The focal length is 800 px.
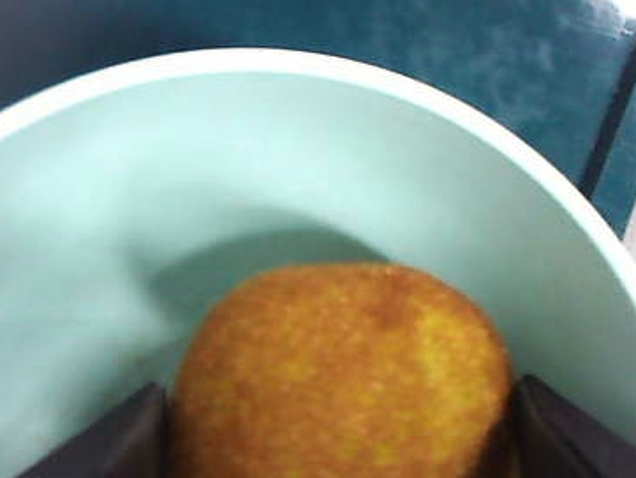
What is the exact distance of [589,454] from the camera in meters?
0.10

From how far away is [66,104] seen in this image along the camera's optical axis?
0.338 ft

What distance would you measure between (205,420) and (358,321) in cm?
2.5

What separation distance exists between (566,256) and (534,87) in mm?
71

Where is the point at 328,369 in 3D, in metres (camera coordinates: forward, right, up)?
(0.106, 0.001, -0.017)

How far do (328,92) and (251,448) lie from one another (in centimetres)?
5.0

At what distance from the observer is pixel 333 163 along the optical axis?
0.429ft

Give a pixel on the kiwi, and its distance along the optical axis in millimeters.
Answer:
(330, 450), 103 millimeters

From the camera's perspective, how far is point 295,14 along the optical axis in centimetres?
17.0

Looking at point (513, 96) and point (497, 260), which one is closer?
point (497, 260)

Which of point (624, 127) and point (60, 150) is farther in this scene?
point (624, 127)

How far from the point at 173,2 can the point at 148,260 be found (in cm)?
5.6

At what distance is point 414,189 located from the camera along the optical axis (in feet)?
0.43

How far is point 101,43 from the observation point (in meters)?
0.16

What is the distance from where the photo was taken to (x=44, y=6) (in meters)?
0.16

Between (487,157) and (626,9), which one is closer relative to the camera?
(487,157)

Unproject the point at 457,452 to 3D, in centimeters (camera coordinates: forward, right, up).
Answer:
(10.5, 1.8, -2.8)

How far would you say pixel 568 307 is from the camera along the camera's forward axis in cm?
12.0
